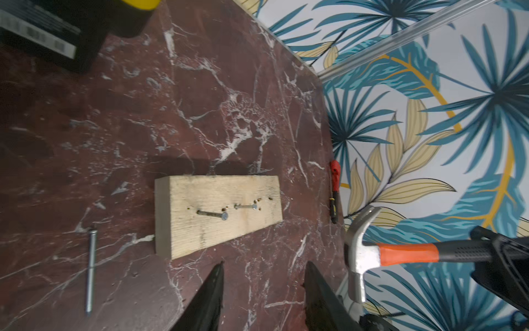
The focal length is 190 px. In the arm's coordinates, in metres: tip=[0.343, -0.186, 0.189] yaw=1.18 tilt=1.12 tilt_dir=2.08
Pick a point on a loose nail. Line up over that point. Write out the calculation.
Loose nail: at (91, 269)
Spot straight below the gripper: (136, 248)
Error right in the image ≈ -0.033 m
Error up in the image ≈ -0.015 m
Image right, in the arm's axes = (cos(yaw), sin(yaw)) = (cos(1.18), sin(1.18)) = (0.381, 0.925)
Image up, in the arm's axes = (-sin(yaw), cos(yaw)) = (-0.925, 0.381)
Move = error right · image right + error up · image up = -0.033 · (0.381, 0.925) + (-0.015) · (-0.925, 0.381) = (0.001, -0.036) m
New position = tip + move = (0.343, -0.186) + (0.001, -0.036) = (0.344, -0.222) m
Length of the move = √(0.001² + (-0.036)²) = 0.036 m
Lined up before moving (within 0.02 m)? 0.036 ≥ 0.02, so no
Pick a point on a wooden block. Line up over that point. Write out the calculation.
Wooden block: at (200, 197)
Spot straight below the gripper: (136, 248)
Error right in the image ≈ 0.043 m
Error up in the image ≈ 0.050 m
Image right, in the arm's axes = (cos(yaw), sin(yaw)) = (cos(1.18), sin(1.18)) = (0.381, 0.925)
Image up, in the arm's axes = (-sin(yaw), cos(yaw)) = (-0.925, 0.381)
Move = error right · image right + error up · image up = 0.043 · (0.381, 0.925) + 0.050 · (-0.925, 0.381) = (-0.030, 0.059) m
New position = tip + move = (0.343, -0.186) + (-0.030, 0.059) = (0.313, -0.127) m
Length of the move = √((-0.030)² + 0.059²) = 0.066 m
Lined up before moving (within 0.02 m)? 0.066 ≥ 0.02, so no
